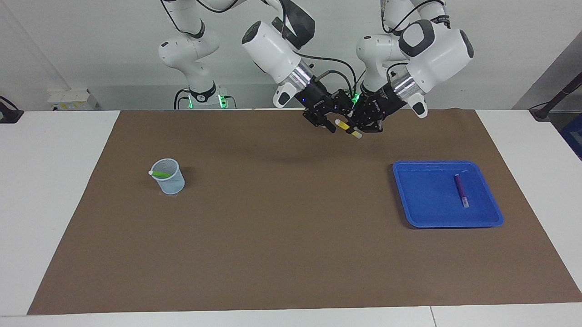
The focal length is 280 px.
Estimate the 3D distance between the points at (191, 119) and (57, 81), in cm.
125.9
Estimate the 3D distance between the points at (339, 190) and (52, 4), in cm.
171.1
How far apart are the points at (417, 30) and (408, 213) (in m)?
0.562
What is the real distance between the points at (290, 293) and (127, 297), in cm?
46.4
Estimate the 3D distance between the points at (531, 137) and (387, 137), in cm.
62.3
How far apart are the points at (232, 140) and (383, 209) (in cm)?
63.5
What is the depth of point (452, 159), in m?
1.067
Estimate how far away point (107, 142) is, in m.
1.109
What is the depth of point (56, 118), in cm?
118.0
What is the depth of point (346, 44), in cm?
169.2
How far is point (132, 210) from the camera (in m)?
0.950
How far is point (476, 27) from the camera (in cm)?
163.9
